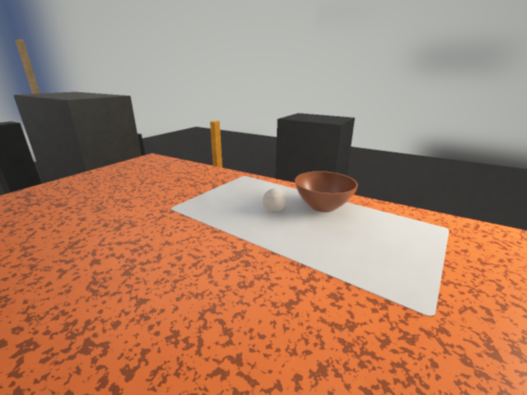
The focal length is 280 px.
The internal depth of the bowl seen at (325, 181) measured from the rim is 61 mm.
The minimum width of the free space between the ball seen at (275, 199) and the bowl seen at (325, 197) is 31 mm.
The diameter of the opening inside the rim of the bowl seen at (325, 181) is 140 mm.
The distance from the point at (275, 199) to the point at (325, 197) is 111 mm.
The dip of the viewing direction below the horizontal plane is 25°.
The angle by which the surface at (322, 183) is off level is 59°.
